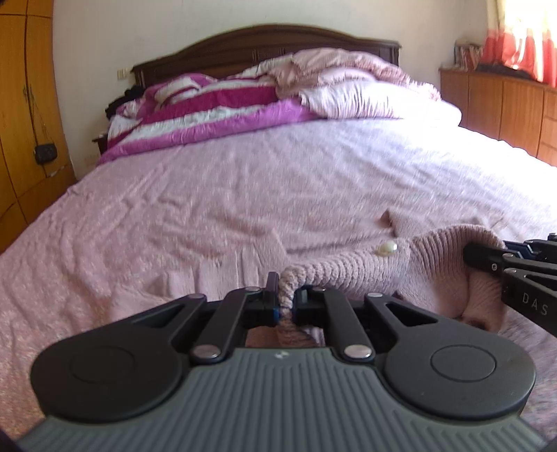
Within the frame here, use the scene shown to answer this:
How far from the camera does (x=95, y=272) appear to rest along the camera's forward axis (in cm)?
27.2

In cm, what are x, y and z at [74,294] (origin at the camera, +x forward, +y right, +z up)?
(23.1, -25.7, -10.1)

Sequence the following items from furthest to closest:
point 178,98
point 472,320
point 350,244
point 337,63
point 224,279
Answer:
point 178,98 > point 337,63 > point 350,244 > point 224,279 > point 472,320

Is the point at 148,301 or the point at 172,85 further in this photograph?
the point at 172,85

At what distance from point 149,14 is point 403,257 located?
2.358 meters

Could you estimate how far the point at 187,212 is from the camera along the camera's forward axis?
41.5cm

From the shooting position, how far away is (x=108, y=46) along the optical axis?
4.805 feet

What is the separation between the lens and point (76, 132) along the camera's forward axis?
1764mm

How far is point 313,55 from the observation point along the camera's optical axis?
1.330m

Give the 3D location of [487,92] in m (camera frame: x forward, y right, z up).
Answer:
(1.353, 1.577, 0.930)

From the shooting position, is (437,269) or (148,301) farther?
(148,301)

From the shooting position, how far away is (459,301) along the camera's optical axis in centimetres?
15.5

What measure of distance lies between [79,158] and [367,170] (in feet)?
8.409

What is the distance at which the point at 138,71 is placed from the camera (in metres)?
1.605

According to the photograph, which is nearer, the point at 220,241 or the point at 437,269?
the point at 437,269

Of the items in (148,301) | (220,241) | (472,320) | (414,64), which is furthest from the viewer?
(414,64)

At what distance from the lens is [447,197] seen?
0.358 metres

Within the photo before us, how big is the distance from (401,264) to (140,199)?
0.536 m

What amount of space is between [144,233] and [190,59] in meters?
1.790

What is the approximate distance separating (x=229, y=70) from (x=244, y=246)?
5.983ft

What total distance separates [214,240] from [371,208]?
21.6 cm

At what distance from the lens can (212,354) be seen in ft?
0.187

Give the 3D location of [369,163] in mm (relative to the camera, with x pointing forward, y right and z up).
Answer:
(541, 192, 110)
